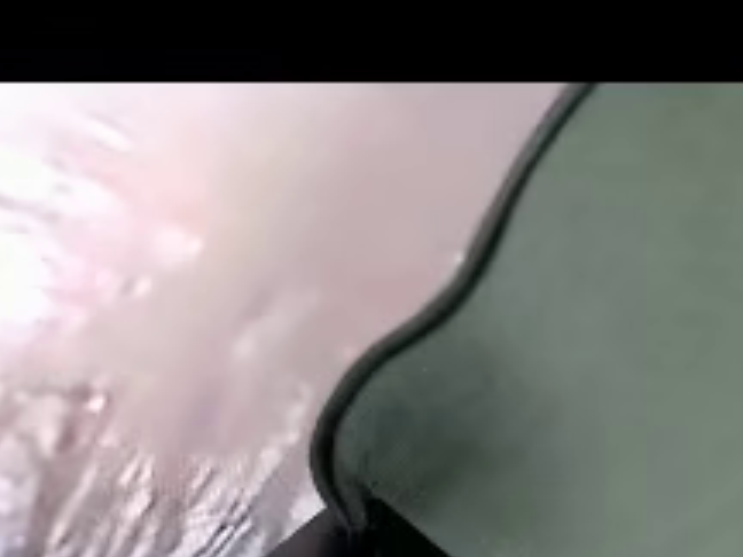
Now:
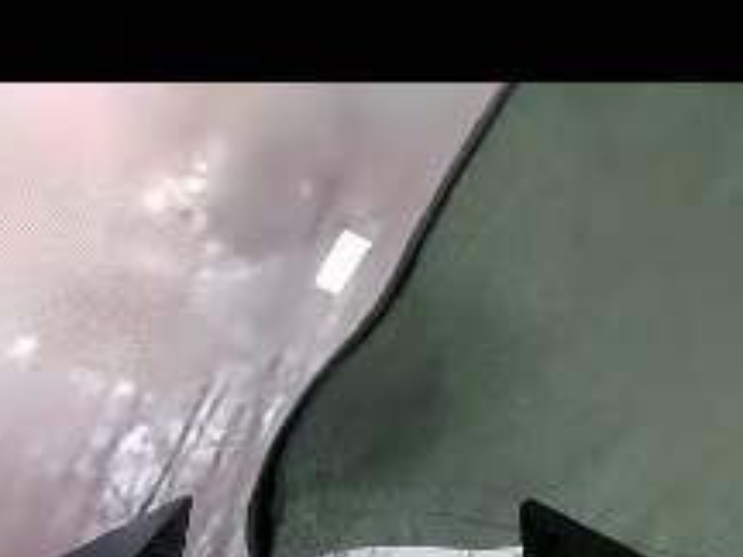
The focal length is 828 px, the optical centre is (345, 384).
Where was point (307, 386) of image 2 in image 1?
moved
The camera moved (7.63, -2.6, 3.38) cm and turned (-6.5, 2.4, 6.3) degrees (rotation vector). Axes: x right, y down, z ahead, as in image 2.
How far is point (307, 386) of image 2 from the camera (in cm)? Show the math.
Match in image 1: it moved, so can't triangulate
Depth ~ 19.2 cm
